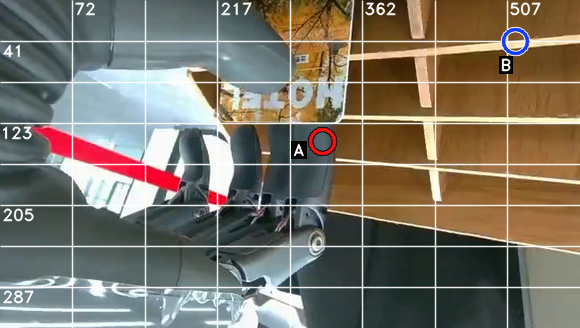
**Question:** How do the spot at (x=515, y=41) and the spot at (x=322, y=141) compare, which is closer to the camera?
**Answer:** the spot at (x=515, y=41)

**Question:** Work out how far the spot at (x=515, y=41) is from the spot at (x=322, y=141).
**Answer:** 72 mm

